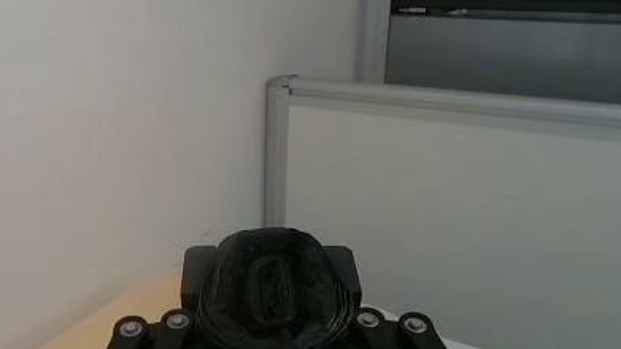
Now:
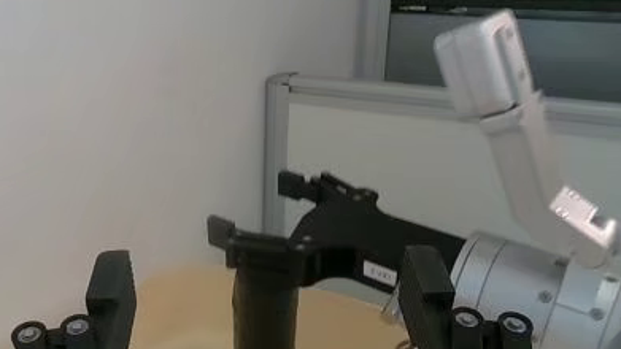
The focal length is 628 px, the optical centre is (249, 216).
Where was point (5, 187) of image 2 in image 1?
[5, 191]
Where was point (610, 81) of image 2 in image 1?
[610, 83]
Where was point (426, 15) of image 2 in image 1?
[426, 16]
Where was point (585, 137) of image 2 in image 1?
[584, 138]
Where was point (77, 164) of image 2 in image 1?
[77, 167]
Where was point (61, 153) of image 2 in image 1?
[61, 156]
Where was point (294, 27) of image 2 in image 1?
[294, 30]
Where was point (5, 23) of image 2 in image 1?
[5, 27]
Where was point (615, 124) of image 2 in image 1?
[614, 126]
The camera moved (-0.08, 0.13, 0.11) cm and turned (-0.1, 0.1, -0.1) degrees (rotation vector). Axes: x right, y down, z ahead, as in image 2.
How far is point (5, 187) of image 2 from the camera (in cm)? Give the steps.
In image 1: (5, 191)
Lens distortion: small
With the camera's turn undone = (5, 191) rotated by (0.1, -0.1, 0.1) degrees = (4, 189)
Shift in y = 189 - 187 = 2 px, too small to triangulate
Depth ≈ 45.8 cm
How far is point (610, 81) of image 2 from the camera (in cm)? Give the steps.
In image 1: (610, 83)
Lens distortion: small
With the camera's turn undone = (610, 83) rotated by (0.1, -0.1, 0.1) degrees = (609, 83)
Shift in y = 83 - 81 = 2 px, too small to triangulate
Depth ≈ 84.0 cm
